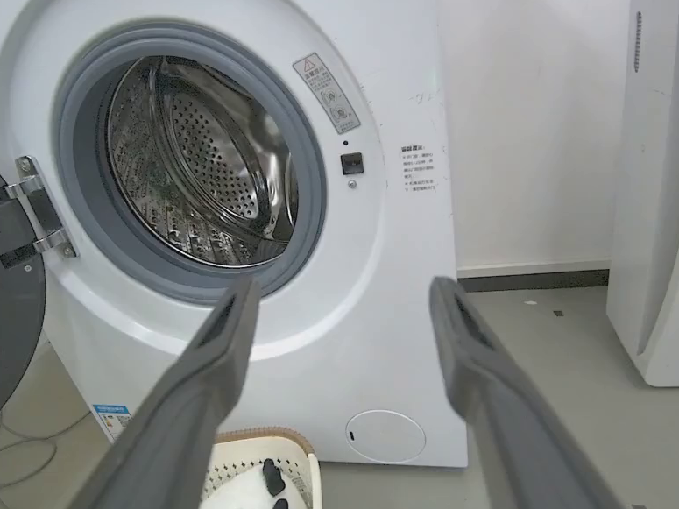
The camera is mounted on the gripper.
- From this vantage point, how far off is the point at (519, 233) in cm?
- The camera is 94.8 cm from the point at (519, 233).
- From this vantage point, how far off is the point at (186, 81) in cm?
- The depth is 82.1 cm.
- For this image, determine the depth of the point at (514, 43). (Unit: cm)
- Roughly 79.2 cm from the viewpoint.
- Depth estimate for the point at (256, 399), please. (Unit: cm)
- It's about 61.3 cm away.
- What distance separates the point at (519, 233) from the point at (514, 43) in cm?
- Somewhere around 38.1 cm.
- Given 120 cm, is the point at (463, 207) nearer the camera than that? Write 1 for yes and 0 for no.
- 1
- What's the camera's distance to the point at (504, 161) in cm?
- Looks like 88.7 cm.
